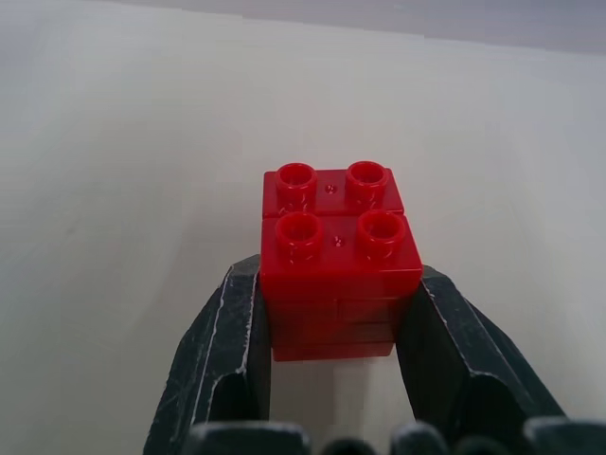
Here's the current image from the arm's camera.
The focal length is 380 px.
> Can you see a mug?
No
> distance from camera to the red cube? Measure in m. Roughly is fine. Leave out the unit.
0.07
